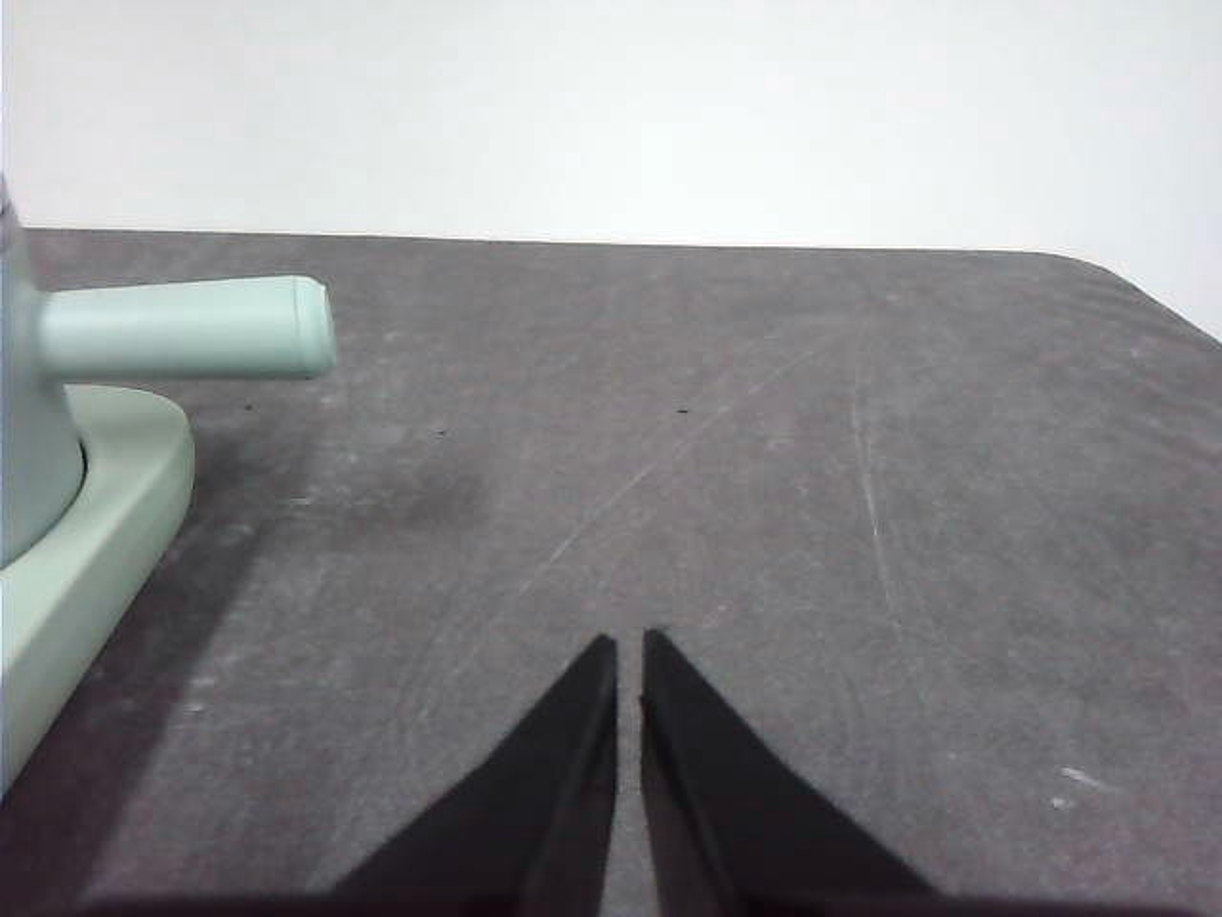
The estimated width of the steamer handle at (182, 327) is 1.1 in.
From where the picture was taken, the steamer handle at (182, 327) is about 10.0 in away.
